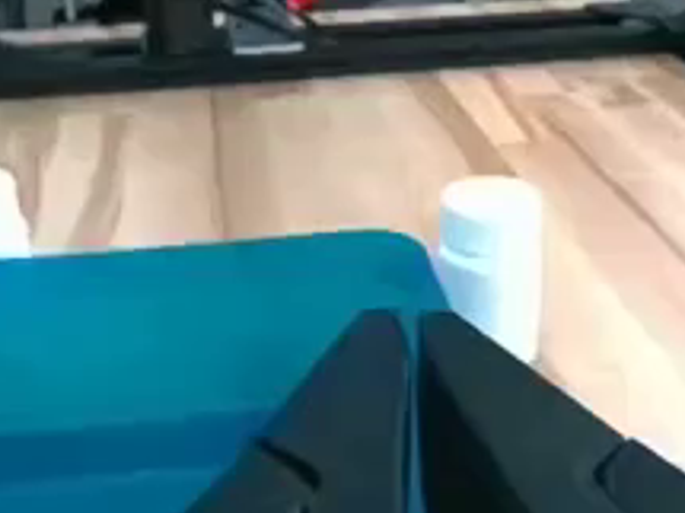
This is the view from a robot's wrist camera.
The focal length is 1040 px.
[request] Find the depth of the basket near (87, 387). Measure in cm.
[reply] 33.9
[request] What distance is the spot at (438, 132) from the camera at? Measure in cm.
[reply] 64.7
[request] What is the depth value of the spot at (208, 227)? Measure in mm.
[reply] 533
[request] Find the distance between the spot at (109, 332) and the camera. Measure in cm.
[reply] 33.7
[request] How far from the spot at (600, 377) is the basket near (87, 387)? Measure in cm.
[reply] 19.7
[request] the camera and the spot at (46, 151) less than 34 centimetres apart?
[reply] No.
